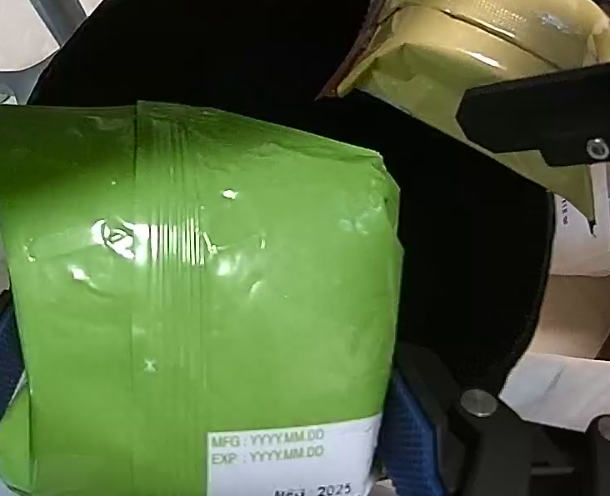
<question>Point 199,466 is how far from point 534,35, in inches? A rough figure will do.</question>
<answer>4 in</answer>
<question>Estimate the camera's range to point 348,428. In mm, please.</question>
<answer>81 mm</answer>
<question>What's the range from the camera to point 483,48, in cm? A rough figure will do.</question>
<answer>10 cm</answer>
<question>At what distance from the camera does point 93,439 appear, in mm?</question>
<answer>71 mm</answer>
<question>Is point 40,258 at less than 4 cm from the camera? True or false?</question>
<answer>False</answer>
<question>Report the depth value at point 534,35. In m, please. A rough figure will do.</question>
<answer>0.11 m</answer>
